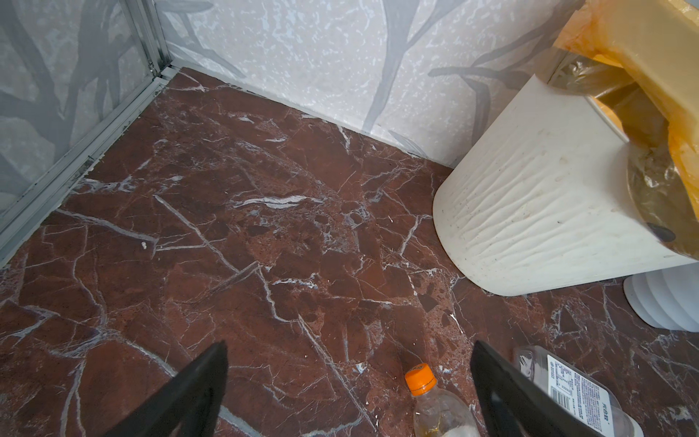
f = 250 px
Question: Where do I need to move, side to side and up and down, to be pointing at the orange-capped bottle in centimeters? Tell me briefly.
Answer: Just 9.6 cm right and 18.7 cm down.

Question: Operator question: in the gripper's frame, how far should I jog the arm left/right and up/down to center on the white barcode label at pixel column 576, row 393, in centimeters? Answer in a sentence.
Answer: Move the gripper 29.1 cm right and 23.7 cm down.

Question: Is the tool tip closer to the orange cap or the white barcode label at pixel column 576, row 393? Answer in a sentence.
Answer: That would be the orange cap.

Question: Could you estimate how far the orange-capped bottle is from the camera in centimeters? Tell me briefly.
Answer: Roughly 24.4 cm from the viewpoint.

